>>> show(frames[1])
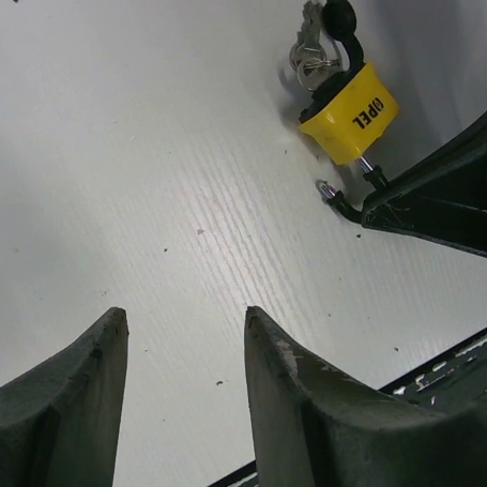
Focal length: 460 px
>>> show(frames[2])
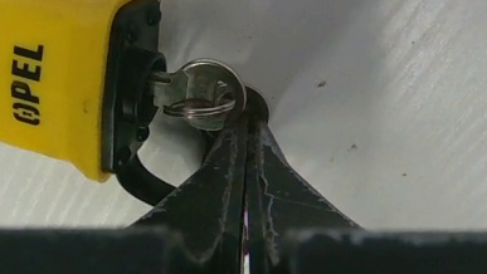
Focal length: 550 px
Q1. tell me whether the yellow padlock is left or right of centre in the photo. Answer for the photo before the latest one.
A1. right

